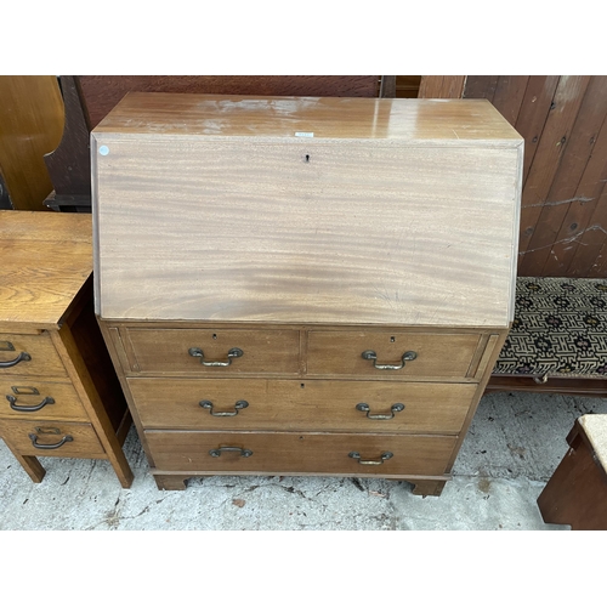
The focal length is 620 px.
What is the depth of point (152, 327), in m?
1.337
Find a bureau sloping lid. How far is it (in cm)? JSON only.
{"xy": [306, 210], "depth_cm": 130.8}
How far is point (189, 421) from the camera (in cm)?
155.0
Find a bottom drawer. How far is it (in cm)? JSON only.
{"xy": [301, 452], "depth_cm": 163.6}
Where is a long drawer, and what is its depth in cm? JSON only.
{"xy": [302, 404], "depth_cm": 150.2}
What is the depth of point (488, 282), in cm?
131.9
